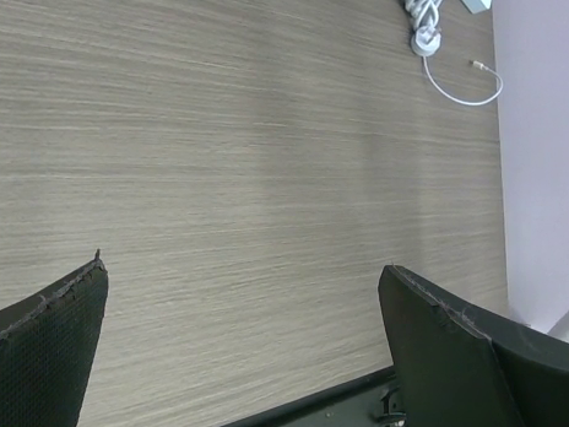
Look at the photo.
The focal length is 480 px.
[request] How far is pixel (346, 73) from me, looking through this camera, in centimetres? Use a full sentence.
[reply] The camera is separated from pixel (346, 73) by 56.6 centimetres.
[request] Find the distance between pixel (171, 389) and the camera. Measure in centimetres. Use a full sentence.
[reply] The camera is separated from pixel (171, 389) by 40.2 centimetres.
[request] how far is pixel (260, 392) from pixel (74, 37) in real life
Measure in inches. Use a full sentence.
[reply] The direct distance between pixel (74, 37) and pixel (260, 392) works out to 13.9 inches.
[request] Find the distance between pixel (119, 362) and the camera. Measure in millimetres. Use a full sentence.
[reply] In this image, the depth of pixel (119, 362) is roughly 373 millimetres.
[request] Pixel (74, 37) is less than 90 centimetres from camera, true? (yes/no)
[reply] Yes
